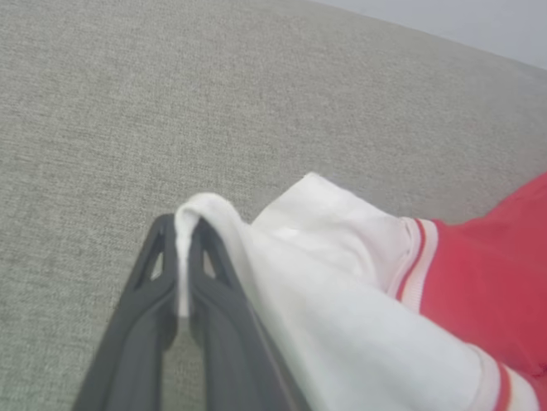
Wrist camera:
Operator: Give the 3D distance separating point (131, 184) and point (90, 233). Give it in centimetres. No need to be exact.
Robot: 3 cm
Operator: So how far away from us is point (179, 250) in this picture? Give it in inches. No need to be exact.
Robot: 3 in
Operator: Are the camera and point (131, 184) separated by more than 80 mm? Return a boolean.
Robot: True
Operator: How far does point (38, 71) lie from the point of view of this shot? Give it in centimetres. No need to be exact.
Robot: 19 cm
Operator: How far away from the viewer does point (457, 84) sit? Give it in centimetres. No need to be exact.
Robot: 34 cm
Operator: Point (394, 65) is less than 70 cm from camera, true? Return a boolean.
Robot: True
